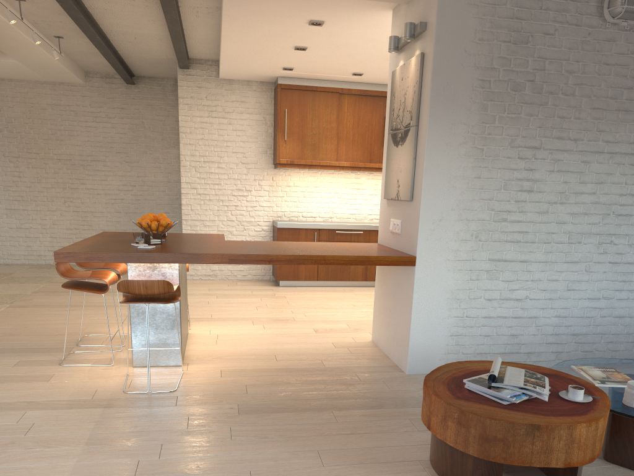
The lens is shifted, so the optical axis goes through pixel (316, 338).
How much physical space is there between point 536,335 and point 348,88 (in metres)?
4.77

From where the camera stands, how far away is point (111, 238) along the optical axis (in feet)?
14.8

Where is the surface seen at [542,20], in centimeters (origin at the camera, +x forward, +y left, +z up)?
(369, -154, 218)

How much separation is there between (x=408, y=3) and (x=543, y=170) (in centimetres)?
162

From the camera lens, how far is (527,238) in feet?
13.5

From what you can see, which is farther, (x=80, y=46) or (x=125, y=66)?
(x=125, y=66)

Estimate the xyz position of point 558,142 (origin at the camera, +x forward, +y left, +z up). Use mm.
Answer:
(3947, -1768, 1431)

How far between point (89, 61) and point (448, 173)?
21.0 ft

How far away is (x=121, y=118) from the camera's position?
8.76 metres

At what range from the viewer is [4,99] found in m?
8.40

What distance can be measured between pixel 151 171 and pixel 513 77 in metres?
6.80

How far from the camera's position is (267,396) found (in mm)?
3660

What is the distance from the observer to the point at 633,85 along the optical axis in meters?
3.93

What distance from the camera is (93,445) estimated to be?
2893 mm

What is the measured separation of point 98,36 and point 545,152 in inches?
193

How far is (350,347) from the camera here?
4.90m

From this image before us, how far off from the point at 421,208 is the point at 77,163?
706 centimetres

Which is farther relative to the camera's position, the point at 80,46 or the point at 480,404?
the point at 80,46

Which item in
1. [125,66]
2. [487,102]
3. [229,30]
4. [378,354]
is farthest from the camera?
[125,66]

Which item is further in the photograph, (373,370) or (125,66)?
(125,66)

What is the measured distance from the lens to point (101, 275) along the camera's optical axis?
13.9 feet

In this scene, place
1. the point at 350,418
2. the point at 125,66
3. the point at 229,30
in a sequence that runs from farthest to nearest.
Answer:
the point at 125,66 > the point at 229,30 > the point at 350,418

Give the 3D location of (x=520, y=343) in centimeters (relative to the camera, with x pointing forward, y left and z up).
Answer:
(433, -163, -3)
